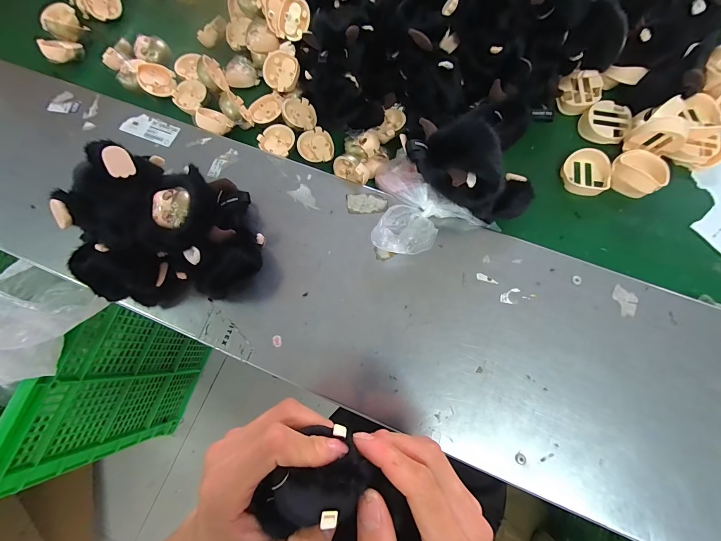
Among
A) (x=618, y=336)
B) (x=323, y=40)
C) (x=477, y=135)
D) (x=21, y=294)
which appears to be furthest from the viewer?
(x=21, y=294)

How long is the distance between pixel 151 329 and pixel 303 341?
0.601m

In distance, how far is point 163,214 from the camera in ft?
0.972

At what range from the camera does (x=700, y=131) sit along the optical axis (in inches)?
15.04

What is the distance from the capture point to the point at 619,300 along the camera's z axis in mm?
327

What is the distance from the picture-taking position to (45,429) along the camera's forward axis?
55.6cm

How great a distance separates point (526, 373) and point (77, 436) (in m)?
0.838

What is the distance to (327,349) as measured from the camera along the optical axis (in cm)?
32.7

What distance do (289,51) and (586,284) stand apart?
0.467 m

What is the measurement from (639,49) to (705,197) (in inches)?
7.79

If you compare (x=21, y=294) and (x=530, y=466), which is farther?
(x=21, y=294)

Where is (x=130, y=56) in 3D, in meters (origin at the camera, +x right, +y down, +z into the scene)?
(-0.339, -0.315, 0.455)

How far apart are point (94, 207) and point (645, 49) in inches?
24.53

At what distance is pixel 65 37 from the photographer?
462 mm

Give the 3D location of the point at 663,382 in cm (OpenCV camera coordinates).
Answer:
(29.6, 11.0, 30.2)

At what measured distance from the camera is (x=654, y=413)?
29.6 centimetres

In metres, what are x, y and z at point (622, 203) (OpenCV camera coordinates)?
(0.324, -0.083, 0.383)

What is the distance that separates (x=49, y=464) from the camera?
58.2cm

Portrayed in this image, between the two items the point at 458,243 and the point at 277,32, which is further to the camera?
the point at 277,32

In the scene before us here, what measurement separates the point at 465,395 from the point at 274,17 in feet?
1.797

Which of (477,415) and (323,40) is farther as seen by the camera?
(323,40)

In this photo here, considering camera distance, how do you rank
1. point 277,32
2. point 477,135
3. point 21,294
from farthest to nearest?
point 21,294 → point 277,32 → point 477,135

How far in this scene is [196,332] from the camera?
1.105ft
